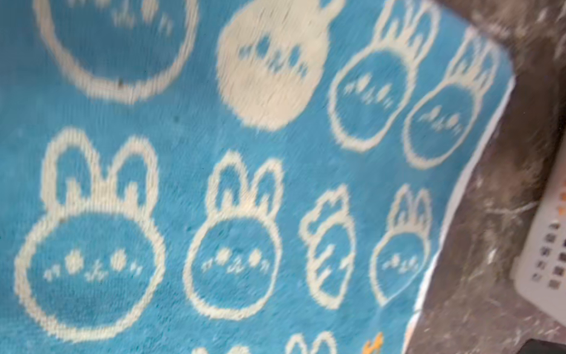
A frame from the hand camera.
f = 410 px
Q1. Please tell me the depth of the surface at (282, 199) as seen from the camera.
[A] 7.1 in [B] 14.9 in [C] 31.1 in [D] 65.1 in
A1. [A]

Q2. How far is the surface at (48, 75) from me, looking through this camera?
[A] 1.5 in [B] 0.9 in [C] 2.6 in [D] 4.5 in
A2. [D]

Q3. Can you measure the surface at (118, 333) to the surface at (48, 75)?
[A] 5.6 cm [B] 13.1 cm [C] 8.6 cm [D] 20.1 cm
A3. [C]

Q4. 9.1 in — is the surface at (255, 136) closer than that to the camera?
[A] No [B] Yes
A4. [B]

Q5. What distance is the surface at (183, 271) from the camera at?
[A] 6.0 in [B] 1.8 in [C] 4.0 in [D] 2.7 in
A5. [A]

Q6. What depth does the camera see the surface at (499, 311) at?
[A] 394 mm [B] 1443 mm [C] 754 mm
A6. [A]

